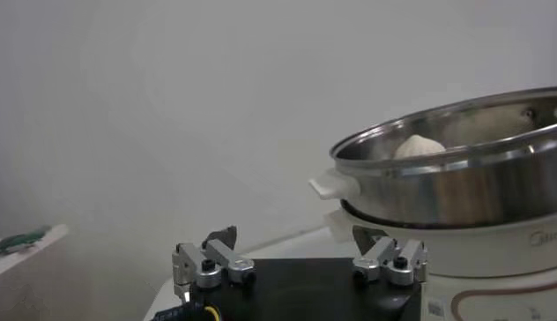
The spot at pixel (164, 35) sits 59.7 cm from the camera.
The camera depth at the spot at pixel (116, 84) is 60.4 cm.
Along the camera's viewing axis, the spot at pixel (194, 127) is 63.3 cm out.
